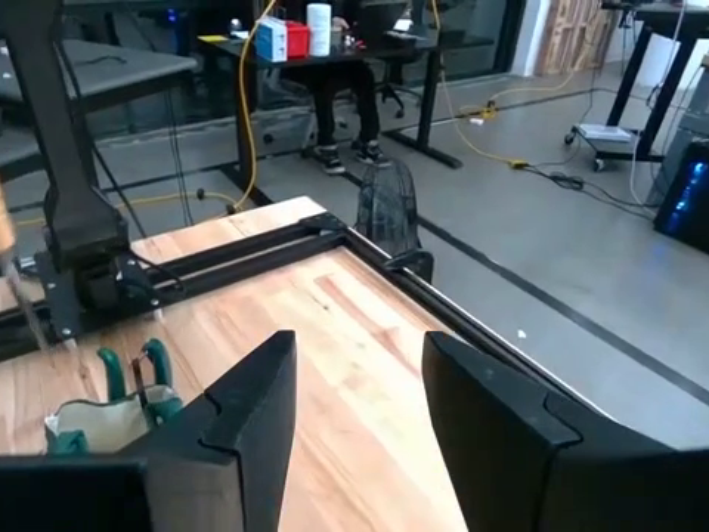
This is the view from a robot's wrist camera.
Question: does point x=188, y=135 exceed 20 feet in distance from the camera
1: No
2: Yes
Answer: 1

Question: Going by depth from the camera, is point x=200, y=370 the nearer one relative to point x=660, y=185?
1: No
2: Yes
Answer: 2

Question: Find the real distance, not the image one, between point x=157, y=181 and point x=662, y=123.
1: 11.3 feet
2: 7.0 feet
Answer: 1

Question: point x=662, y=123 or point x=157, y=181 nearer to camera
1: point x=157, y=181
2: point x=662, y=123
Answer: 1

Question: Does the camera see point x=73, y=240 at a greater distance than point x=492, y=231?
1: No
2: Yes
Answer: 1

